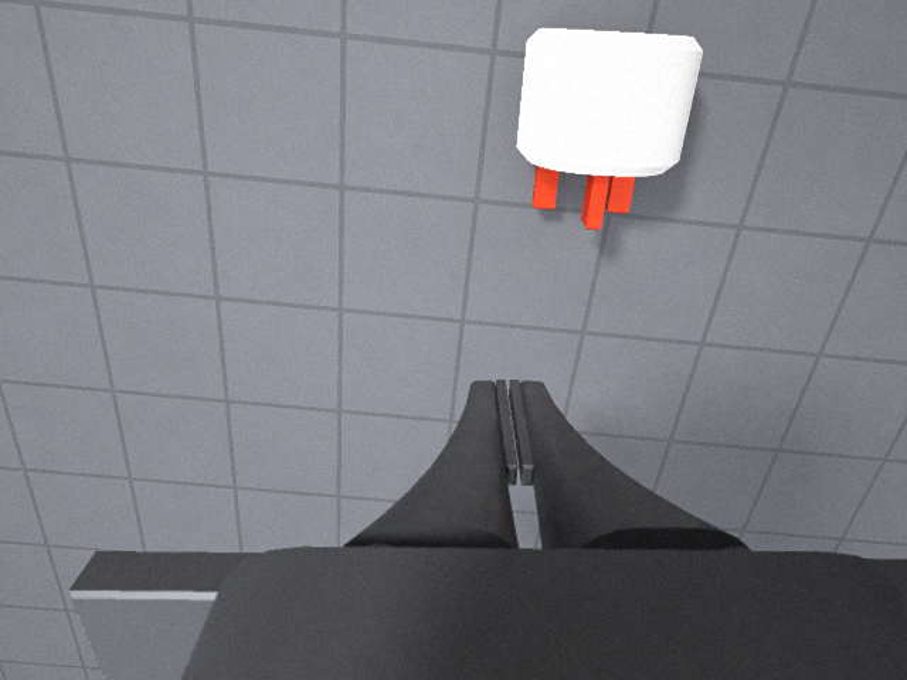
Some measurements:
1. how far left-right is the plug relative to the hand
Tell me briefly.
2.5 cm to the right, roughly.
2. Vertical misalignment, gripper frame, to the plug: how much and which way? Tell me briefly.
4.3 cm up in the wrist view.
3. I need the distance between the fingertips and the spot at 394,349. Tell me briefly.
10.5 cm.
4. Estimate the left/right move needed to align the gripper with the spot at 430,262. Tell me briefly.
Should be 1.8 cm to the left.
